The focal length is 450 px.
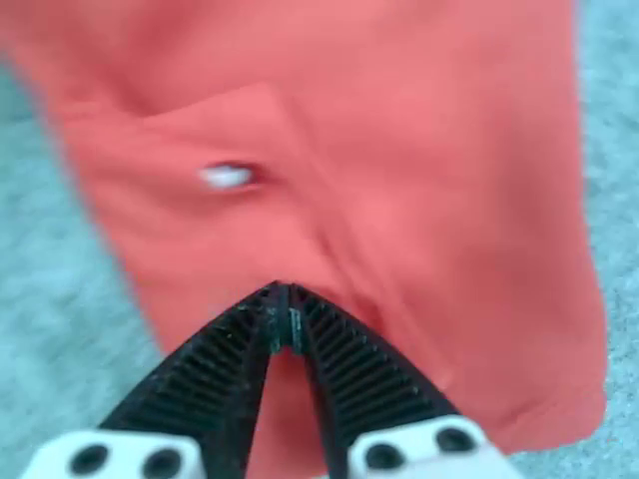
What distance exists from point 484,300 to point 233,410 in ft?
0.281

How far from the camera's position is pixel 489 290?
0.139m

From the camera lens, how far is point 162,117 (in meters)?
0.123

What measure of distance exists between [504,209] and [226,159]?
0.082 metres

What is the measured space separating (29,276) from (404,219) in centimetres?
11.4

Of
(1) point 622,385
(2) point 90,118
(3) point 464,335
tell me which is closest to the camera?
(2) point 90,118

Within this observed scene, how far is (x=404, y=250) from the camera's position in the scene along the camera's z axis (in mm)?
137

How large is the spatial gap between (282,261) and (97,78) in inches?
2.73

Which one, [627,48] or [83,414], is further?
[83,414]

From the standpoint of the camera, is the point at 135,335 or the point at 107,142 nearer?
the point at 107,142

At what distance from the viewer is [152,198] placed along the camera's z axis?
128mm

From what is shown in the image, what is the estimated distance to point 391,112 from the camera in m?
0.127

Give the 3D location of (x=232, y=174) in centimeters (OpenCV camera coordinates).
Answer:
(-2.3, -1.6, 12.7)

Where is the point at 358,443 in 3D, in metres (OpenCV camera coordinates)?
(0.007, 0.035, 0.075)

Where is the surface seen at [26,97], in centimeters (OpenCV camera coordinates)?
(-7.3, -3.5, 11.6)

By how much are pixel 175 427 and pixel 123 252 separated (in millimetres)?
65

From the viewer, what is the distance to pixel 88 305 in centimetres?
14.3

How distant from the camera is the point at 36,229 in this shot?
0.132m

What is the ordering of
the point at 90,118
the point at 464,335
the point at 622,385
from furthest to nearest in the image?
the point at 622,385
the point at 464,335
the point at 90,118

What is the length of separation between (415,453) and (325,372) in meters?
0.027

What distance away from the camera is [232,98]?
124 mm

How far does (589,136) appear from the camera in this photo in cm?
14.3

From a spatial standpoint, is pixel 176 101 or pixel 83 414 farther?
pixel 83 414
